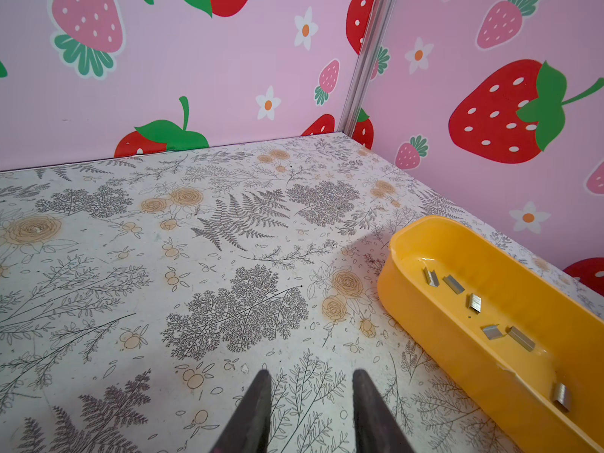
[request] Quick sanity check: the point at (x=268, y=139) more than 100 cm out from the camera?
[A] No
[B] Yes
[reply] A
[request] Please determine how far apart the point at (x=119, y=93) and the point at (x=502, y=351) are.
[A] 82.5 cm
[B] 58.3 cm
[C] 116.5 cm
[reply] B
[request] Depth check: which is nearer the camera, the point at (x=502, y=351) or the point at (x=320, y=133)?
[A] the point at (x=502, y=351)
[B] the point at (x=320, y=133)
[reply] A
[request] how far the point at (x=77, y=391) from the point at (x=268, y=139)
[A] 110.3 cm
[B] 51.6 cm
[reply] B
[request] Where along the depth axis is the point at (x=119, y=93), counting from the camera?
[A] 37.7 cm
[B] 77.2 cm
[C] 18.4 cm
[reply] A
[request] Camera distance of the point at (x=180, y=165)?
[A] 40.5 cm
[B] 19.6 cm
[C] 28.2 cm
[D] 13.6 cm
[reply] A
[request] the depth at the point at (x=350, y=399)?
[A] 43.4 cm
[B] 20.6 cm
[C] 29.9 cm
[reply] B
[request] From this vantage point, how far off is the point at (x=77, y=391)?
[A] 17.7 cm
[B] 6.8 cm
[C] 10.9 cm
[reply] A
